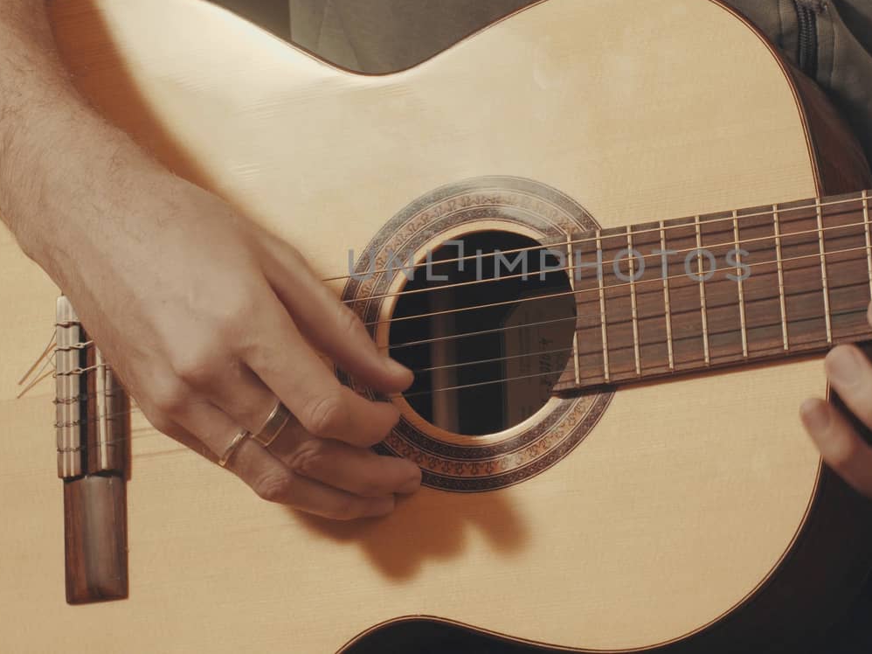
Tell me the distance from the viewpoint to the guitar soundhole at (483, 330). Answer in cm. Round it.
Around 48 centimetres.
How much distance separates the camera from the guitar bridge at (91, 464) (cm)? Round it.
Around 47 centimetres.
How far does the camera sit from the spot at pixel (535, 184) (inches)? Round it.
Around 18 inches.
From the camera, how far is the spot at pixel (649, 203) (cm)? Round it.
Around 43 centimetres.
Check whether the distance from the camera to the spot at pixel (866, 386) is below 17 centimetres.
No.
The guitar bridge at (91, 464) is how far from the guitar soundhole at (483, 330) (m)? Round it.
Around 0.17 metres.
